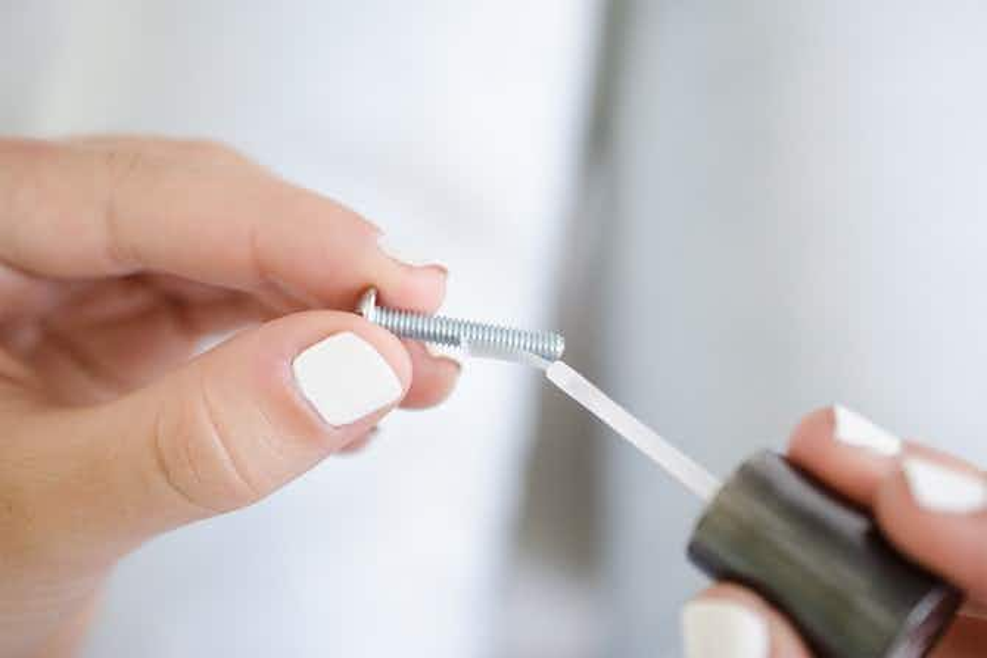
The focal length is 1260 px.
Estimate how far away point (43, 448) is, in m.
0.162
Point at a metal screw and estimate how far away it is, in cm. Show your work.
Pixel: (464, 333)
Endpoints: (358, 309), (562, 354)
Size in the image = √((562 - 358)² + (354 - 309)²) = 209 px
Physical size ≈ 2.7 cm
Depth = focal length · physical size / size in the image = 1260 · 2.7 / 209 = 16.3 cm
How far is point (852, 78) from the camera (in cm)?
21.5
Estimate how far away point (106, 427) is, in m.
0.158
